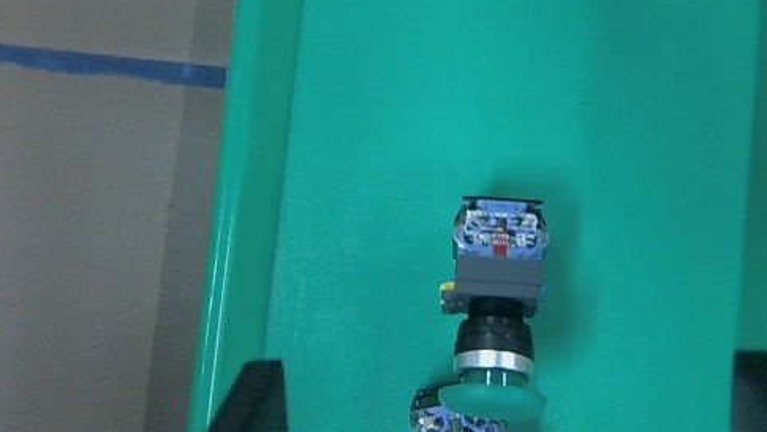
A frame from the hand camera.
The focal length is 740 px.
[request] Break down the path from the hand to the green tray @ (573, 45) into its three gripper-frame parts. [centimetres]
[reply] 4.1 to the right; 6.7 up; 16.7 forward
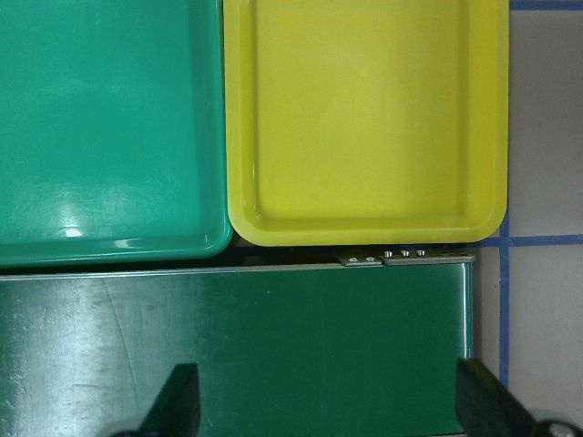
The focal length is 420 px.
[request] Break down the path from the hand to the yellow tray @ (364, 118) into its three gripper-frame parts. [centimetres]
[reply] 5.8 to the right; 12.7 up; 27.6 forward
